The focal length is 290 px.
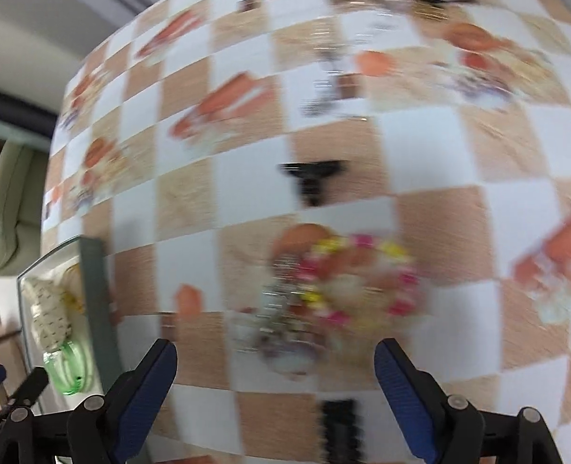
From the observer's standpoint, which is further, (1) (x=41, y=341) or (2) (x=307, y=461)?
(1) (x=41, y=341)

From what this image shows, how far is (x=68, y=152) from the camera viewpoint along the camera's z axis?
329mm

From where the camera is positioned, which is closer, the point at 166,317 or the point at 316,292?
the point at 316,292

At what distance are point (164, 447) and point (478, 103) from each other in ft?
1.347

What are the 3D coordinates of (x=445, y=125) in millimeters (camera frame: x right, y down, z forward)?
(113, -79, 177)

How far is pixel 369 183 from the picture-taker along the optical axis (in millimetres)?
190

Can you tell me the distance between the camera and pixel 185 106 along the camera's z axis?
0.256 m

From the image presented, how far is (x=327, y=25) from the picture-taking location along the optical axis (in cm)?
22.0

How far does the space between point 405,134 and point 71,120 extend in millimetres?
458

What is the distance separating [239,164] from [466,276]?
0.183 m

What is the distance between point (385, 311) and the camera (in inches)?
6.84

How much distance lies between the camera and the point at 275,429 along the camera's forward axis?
7.19 inches

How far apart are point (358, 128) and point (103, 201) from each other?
0.270 metres

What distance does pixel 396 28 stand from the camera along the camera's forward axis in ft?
0.649

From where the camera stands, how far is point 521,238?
0.149 meters

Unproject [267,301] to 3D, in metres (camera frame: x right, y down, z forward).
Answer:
(-0.013, 0.048, 0.200)

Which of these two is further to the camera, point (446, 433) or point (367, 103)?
point (367, 103)
